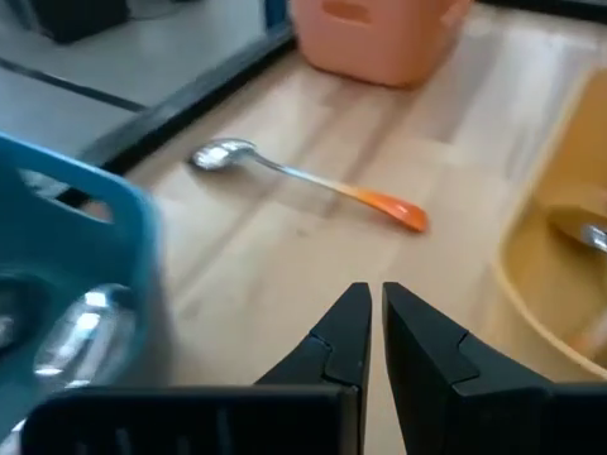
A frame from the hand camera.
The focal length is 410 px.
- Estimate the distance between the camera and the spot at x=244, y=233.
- 9.5 inches
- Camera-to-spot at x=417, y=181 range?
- 10.5 inches
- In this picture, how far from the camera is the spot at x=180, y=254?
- 9.1 inches
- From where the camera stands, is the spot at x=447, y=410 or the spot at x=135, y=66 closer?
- the spot at x=447, y=410
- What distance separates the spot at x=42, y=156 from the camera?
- 6.8 inches
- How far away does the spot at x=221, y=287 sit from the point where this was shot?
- 8.5 inches
